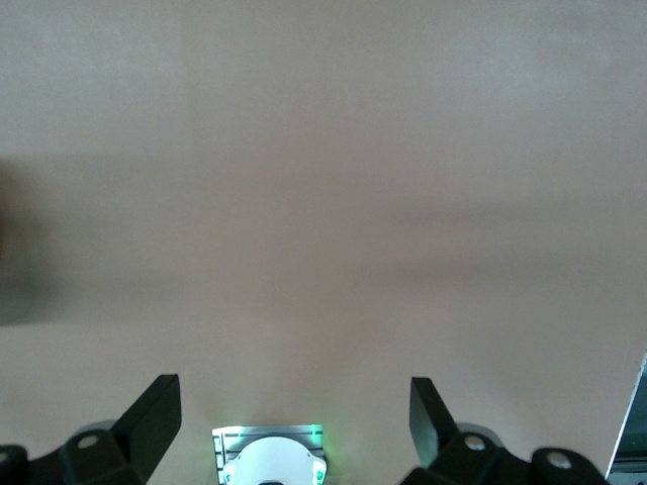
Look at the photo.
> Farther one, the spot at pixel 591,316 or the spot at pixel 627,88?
The spot at pixel 591,316
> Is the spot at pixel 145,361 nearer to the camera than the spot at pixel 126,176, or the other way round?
The spot at pixel 126,176
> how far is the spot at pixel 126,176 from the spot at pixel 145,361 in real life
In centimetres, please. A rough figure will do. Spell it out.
Thirty centimetres
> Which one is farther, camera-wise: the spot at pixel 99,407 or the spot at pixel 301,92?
The spot at pixel 99,407
